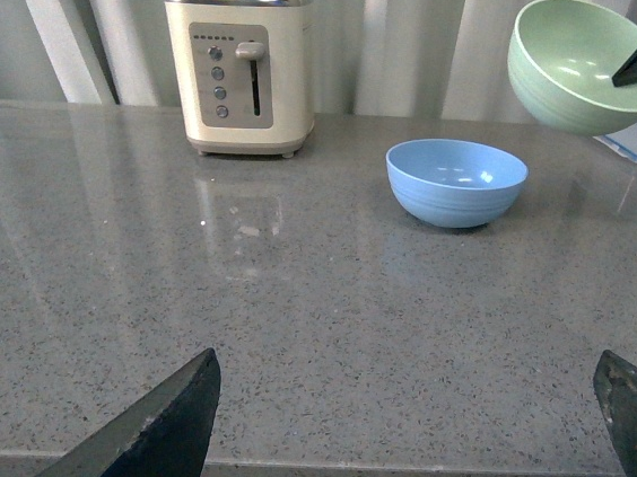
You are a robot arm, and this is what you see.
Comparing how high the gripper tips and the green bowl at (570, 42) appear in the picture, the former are lower.
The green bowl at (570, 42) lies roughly 44.5 cm from the fingertips.
